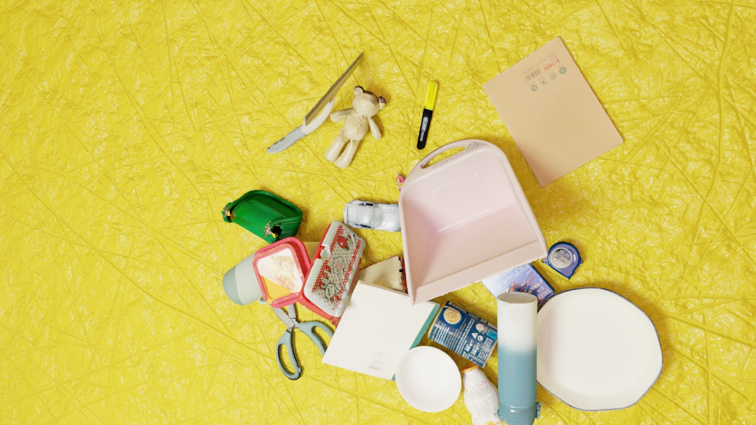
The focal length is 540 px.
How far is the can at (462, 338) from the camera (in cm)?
94.7
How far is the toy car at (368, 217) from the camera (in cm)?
101.5
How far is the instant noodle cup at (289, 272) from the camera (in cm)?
102.4
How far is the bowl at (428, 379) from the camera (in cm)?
97.6
